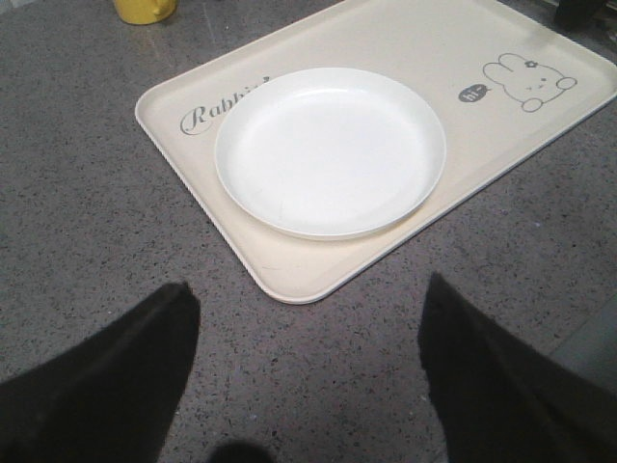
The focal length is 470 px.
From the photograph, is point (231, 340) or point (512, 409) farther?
point (231, 340)

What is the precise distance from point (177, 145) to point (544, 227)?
0.299m

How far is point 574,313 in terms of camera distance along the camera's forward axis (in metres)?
0.305

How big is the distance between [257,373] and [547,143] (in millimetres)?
289

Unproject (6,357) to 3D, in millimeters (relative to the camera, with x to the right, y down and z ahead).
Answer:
(-196, 95, 307)

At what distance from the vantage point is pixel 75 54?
499 mm

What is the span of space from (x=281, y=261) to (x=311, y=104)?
16.2 cm

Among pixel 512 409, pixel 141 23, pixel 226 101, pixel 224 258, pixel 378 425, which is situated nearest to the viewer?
pixel 512 409

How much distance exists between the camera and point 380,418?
27.4 centimetres

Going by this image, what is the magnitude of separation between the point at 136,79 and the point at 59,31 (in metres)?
0.138

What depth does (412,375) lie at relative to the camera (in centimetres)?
28.7

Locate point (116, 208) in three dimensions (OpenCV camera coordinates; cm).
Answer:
(-15.2, -0.1, 37.5)

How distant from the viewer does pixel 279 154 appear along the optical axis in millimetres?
393

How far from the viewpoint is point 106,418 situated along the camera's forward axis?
7.7cm

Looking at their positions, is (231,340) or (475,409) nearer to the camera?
(475,409)

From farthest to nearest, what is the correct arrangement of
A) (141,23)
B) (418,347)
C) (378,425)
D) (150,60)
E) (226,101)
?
1. (141,23)
2. (150,60)
3. (226,101)
4. (418,347)
5. (378,425)

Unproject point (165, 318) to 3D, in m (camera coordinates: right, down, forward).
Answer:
(-0.029, 0.022, 0.097)

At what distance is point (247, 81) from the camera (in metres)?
0.456

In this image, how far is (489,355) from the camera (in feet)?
0.276

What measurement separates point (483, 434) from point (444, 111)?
368 mm

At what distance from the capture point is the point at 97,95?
459 mm

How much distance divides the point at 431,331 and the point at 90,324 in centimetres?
27.6

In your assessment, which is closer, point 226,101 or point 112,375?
point 112,375
